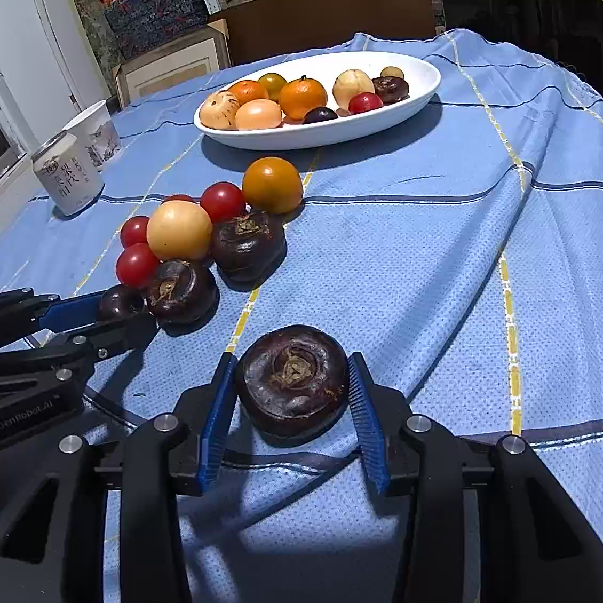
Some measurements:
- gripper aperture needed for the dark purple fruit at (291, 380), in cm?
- Best guess: 4.1 centimetres.
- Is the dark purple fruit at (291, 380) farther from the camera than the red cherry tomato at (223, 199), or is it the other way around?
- Looks like the red cherry tomato.
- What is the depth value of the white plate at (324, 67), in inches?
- I'd say 14.5 inches.
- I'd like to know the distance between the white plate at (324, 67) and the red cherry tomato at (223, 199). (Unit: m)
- Roughly 0.294 metres.
